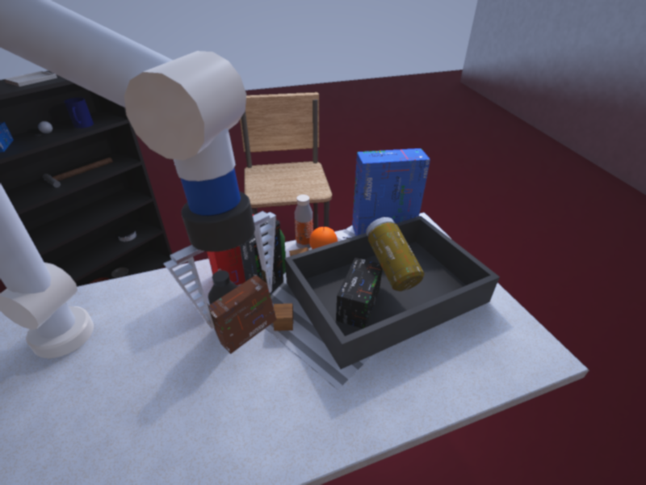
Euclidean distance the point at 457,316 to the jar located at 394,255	199 millimeters.
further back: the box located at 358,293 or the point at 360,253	The point at 360,253.
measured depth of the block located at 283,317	752 millimeters.
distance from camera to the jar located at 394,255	764 millimeters.
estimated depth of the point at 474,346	750 millimeters.
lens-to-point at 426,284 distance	881 millimeters.
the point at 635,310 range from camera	1930 millimeters.
